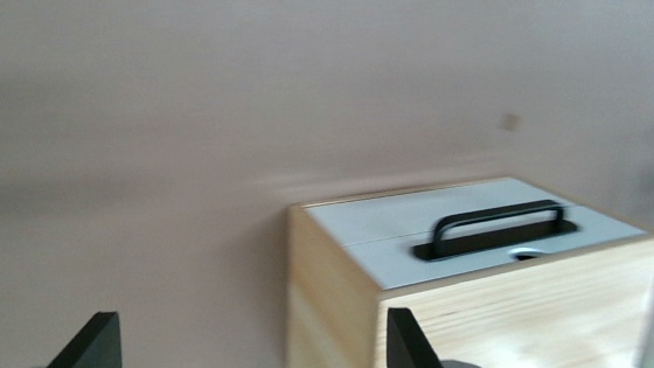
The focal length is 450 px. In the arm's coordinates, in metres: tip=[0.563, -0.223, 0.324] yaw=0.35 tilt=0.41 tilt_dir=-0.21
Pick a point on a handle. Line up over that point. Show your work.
Handle: pixel (545, 206)
Spot straight below the gripper: (160, 120)
Offset right in the image ≈ 0.353 m
Offset up in the image ≈ -0.088 m
Image right, in the arm's axes = (cos(yaw), sin(yaw)) = (cos(0.35), sin(0.35)) = (0.939, 0.343)
Image up, in the arm's axes = (-sin(yaw), cos(yaw)) = (-0.343, 0.939)
Move = offset right * image right + offset up * image up = 0.353 * (0.939, 0.343) + (-0.088) * (-0.343, 0.939) = (0.362, 0.038) m
Target = tip + move = (0.563, -0.223) + (0.362, 0.038) = (0.925, -0.185) m
Distance to move = sqrt(0.362^2 + 0.038^2) = 0.364 m
Lined up to begin with (within 0.02 m)? 0.364 >= 0.02, so no
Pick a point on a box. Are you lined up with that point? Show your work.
Box: pixel (554, 318)
Spot straight below the gripper: (160, 120)
Offset right in the image ≈ 0.326 m
Offset up in the image ≈ -0.180 m
Image right, in the arm's axes = (cos(yaw), sin(yaw)) = (cos(0.35), sin(0.35)) = (0.939, 0.343)
Image up, in the arm's axes = (-sin(yaw), cos(yaw)) = (-0.343, 0.939)
Move = offset right * image right + offset up * image up = 0.326 * (0.939, 0.343) + (-0.180) * (-0.343, 0.939) = (0.368, -0.057) m
Target = tip + move = (0.563, -0.223) + (0.368, -0.057) = (0.931, -0.280) m
Distance to move = sqrt(0.368^2 + (-0.057)^2) = 0.372 m
Lined up (within 0.02 m)? 0.372 >= 0.02, so no
